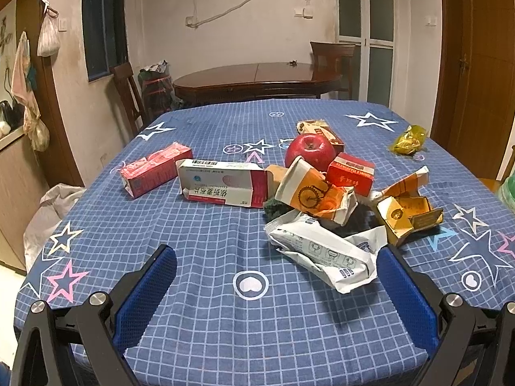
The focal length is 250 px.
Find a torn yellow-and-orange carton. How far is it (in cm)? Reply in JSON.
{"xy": [408, 212], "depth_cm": 27.1}
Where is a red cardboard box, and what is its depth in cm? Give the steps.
Pixel: (351, 173)
Edges: (329, 164), (373, 182)
Span in the image = √((373 − 329)² + (182 − 164)²) = 48 px
Actual span ≈ 5.7 cm
Depth = focal length × actual span / span in the image = 250 × 5.7 / 48 = 29.7 cm
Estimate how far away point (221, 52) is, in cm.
201.3
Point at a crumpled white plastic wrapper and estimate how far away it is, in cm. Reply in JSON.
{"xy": [325, 252], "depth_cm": 22.4}
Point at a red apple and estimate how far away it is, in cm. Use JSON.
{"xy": [311, 151], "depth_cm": 34.8}
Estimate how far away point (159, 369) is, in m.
0.140
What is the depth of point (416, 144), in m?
0.438
